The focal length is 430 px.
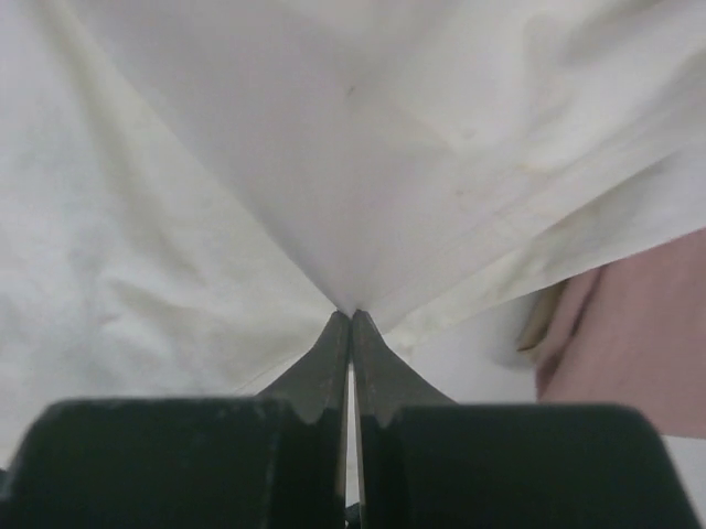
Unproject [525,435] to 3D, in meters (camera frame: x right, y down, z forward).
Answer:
(0.013, 0.012, 0.032)

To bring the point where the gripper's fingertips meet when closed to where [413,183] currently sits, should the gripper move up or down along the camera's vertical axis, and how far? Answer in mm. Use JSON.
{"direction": "up", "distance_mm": 65}

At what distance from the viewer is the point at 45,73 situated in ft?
0.64

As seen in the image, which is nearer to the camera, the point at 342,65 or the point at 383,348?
the point at 383,348

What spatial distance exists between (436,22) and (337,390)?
19.9cm

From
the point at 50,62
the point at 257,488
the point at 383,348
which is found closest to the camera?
the point at 257,488

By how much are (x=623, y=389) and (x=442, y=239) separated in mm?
132

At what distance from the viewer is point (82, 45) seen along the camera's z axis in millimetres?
193

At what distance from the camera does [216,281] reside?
23.9cm

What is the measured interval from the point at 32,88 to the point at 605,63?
27.9cm

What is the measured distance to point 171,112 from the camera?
20.8 centimetres

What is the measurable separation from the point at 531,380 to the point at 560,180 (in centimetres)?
13.9

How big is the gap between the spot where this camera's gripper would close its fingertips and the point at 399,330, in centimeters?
12.2

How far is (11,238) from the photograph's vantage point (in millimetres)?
217

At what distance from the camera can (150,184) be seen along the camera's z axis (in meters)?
0.22

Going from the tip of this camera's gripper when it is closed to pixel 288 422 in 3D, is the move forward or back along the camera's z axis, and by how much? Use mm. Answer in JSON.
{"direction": "back", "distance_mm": 111}

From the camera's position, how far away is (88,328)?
0.780ft

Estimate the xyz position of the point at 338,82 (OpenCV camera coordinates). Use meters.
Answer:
(-0.008, -0.093, 0.213)

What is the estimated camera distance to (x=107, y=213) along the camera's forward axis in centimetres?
21.9

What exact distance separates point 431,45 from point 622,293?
161 mm

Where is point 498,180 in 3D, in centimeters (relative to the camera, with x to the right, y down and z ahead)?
(8.0, -5.1, 24.0)

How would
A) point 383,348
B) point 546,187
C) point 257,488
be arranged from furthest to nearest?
point 546,187 > point 383,348 > point 257,488

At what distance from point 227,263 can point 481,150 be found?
15.2 cm

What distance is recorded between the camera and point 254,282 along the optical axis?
243mm

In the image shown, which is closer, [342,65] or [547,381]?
[342,65]

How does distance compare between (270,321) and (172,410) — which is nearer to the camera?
(172,410)

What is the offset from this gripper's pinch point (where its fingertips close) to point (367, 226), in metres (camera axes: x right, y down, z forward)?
(0.009, -0.042, 0.090)
